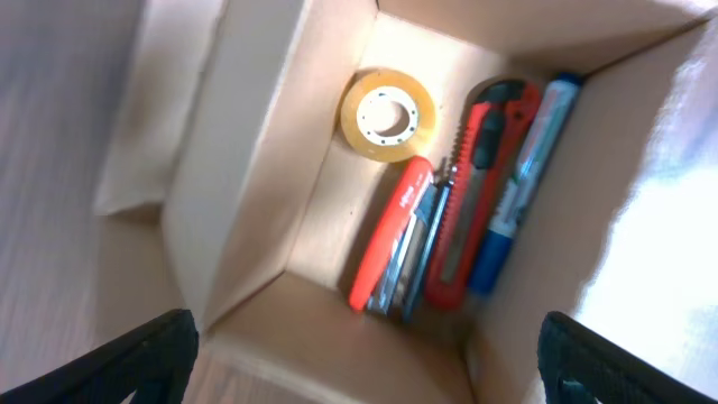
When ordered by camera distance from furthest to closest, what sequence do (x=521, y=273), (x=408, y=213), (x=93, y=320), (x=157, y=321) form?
(x=93, y=320) > (x=408, y=213) > (x=521, y=273) > (x=157, y=321)

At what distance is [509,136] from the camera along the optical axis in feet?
0.697

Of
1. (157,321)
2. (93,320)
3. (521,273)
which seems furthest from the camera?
(93,320)

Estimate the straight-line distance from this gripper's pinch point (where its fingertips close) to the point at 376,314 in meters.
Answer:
0.141

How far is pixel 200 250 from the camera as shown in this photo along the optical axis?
162 mm

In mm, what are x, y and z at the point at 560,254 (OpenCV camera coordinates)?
(88, 23, 160)

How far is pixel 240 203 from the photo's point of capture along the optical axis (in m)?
0.150

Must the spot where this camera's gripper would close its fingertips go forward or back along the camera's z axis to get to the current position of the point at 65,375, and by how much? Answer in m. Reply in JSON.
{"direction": "back", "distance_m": 0.034}

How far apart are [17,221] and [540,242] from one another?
14.08 inches

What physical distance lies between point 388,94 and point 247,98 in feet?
0.287

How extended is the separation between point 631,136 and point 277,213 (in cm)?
16.2

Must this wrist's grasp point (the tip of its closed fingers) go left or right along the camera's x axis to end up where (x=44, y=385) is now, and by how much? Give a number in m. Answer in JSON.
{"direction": "left", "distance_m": 0.051}

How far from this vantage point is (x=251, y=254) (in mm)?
179

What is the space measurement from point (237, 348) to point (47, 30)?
26.6 cm

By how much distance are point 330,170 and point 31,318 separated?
0.853ft

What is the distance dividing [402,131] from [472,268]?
0.094 m

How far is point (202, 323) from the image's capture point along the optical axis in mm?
154

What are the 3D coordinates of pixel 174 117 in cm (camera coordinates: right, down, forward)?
(-12.9, -5.9, 24.9)

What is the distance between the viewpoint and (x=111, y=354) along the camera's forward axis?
0.070 metres

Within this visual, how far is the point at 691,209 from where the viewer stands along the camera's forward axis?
0.208 meters

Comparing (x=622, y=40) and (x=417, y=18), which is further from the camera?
(x=417, y=18)

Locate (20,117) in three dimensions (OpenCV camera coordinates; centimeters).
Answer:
(-24.7, -6.2, 26.1)

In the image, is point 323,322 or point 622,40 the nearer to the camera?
point 622,40

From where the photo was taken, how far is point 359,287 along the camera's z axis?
0.223 metres

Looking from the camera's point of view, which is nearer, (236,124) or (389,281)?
(236,124)

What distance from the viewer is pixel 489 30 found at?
19.2 centimetres

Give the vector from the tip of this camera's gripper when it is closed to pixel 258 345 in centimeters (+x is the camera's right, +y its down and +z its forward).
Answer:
(-4.6, 3.1, 6.9)
